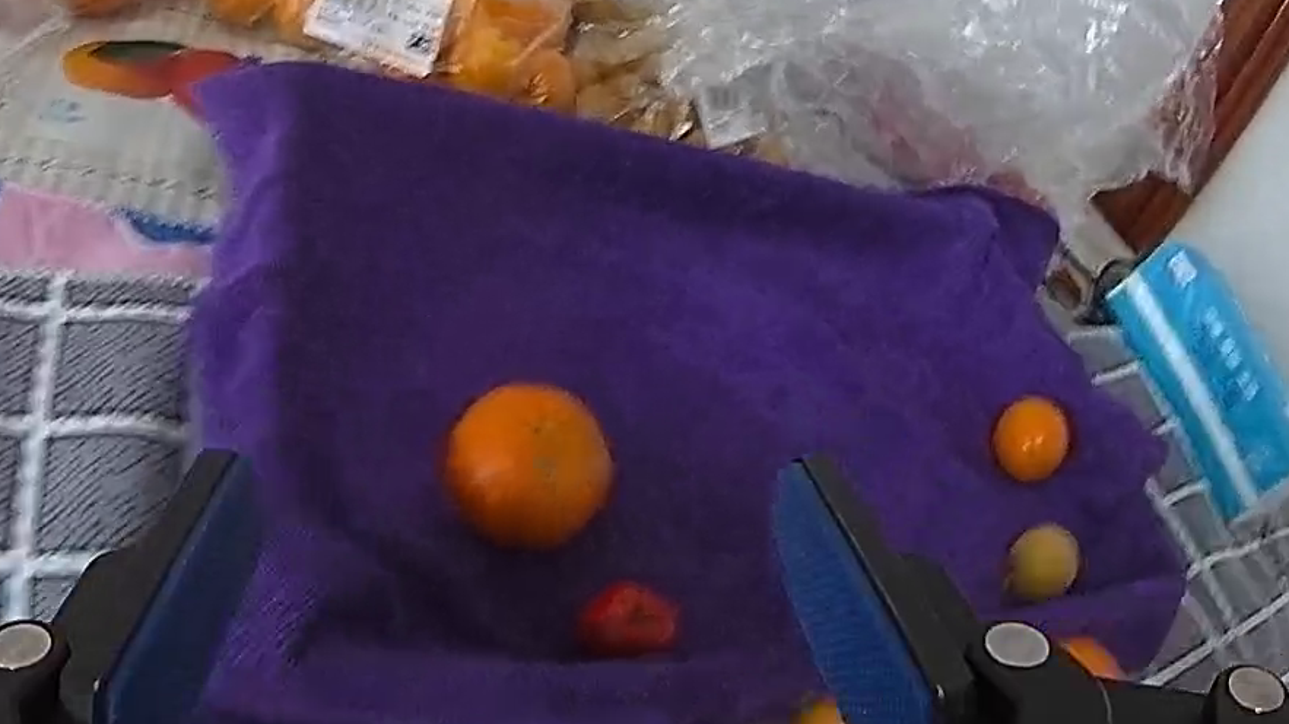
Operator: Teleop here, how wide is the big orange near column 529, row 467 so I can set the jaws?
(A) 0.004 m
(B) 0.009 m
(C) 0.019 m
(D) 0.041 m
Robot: D
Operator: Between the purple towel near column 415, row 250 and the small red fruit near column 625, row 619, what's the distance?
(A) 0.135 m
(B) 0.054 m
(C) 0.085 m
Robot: A
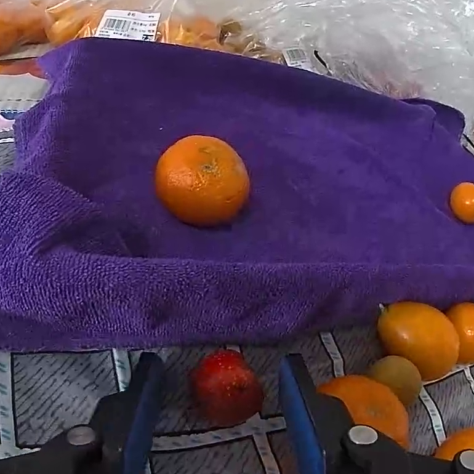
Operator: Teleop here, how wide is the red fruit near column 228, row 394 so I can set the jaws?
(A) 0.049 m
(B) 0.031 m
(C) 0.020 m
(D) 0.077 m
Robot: C
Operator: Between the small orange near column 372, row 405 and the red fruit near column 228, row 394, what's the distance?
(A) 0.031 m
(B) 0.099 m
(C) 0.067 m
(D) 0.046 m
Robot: D
